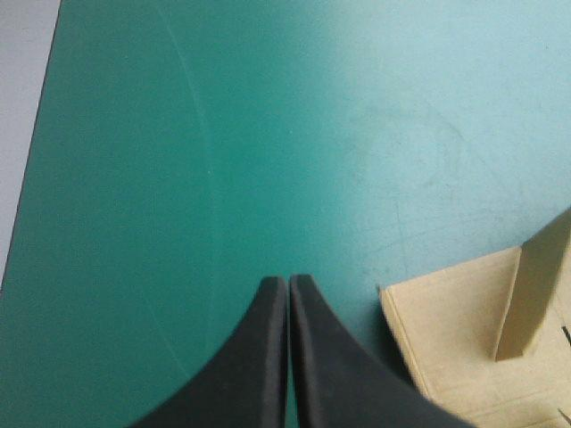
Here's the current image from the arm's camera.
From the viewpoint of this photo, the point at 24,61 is 48.9 cm away.
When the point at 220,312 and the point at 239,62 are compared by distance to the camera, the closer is the point at 220,312.
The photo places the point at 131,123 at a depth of 43.2 cm.
